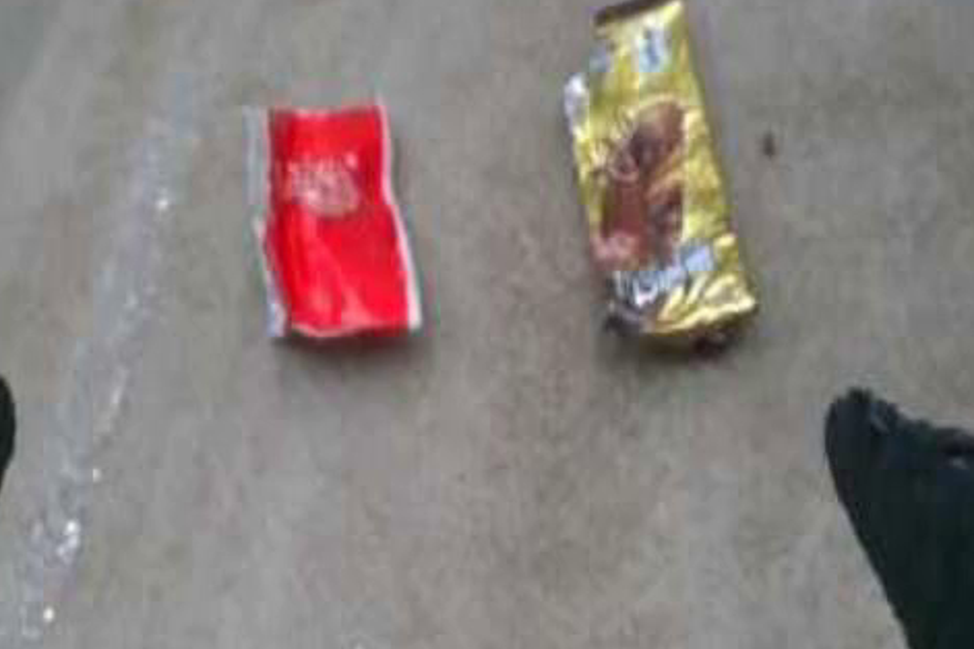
How much length does the yellow-brown wrapper at 658,170 have? Measure in inches. Round it.
8
Give your best guess for how wide the yellow-brown wrapper at 658,170 is. Measure in inches. Round it.
3
Need depth of the red wrapper at 340,218 from the camera. Measure in inches. Round it.
23
